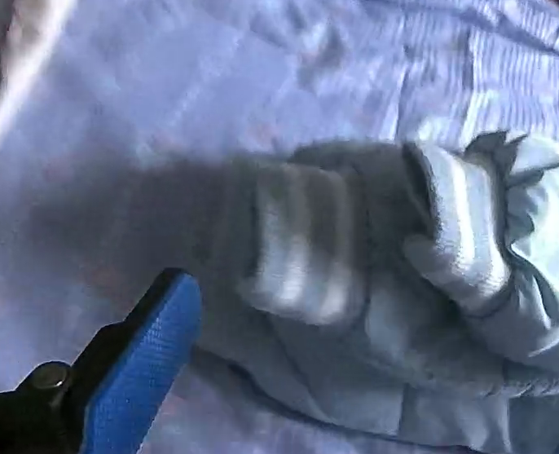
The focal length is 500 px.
How far back from the lens is the point at <83, 151>?
=> 28.1 cm, roughly.
Depth to the point at <409, 284>, please.
=> Looks like 19.2 cm.
Is the point at <203, 45> nearer than 40 cm to the camera or not? Reply YES or NO.
=> YES
Of the point at <371, 427> and the point at <15, 25>, which has the smaller depth?
=> The point at <371, 427> is closer to the camera.
Would you say the point at <319, 103> sits under 14 cm away from the camera? Reply YES or NO.
=> NO
